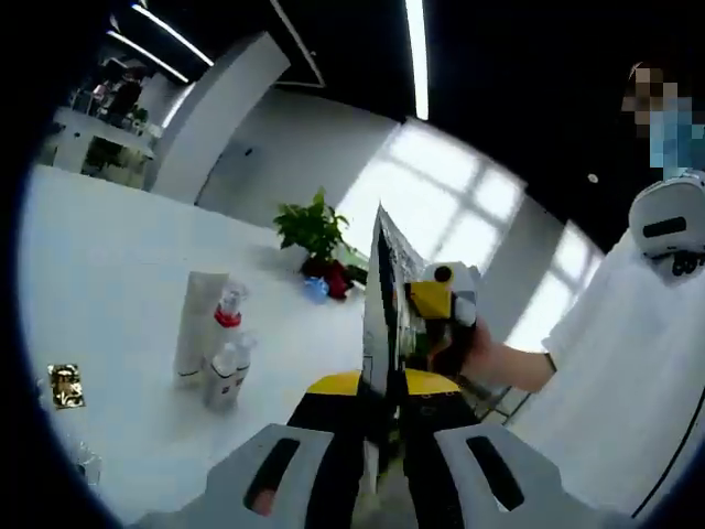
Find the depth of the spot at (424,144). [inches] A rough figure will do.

94 inches

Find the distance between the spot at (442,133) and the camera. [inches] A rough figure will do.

93 inches

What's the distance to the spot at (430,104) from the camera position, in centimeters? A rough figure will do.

228 centimeters

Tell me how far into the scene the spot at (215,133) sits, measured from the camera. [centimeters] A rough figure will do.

184 centimeters

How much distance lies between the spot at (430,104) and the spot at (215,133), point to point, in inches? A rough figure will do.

102 inches

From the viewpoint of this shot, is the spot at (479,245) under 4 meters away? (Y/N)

Y

